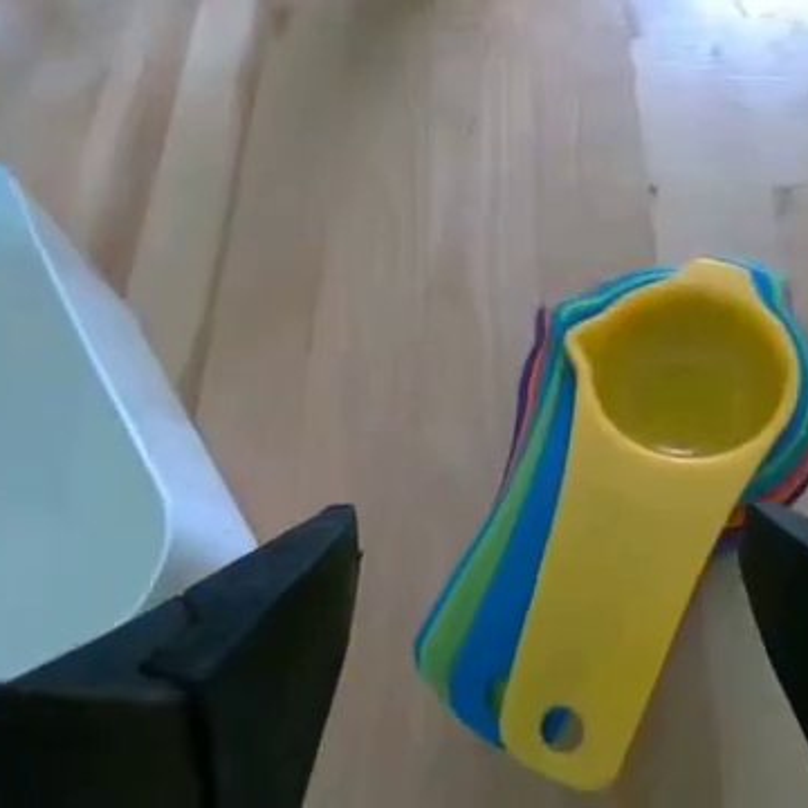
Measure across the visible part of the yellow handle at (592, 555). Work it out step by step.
Actual size ≈ 13.0 cm
Edges: (504, 739), (730, 267)
Apparent size = √((730 − 504)² + (739 − 267)²) = 523 px
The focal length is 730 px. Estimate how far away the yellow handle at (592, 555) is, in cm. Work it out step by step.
Depth = focal length × actual size ÷ apparent size = 730 × 13.0 ÷ 523 = 18.1 cm
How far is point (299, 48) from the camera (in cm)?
37.8
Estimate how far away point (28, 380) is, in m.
0.30
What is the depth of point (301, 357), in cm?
29.2
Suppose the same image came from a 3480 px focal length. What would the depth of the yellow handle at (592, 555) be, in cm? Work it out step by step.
Depth = focal length × actual size ÷ apparent size = 3480 × 13.0 ÷ 523 = 86.5 cm
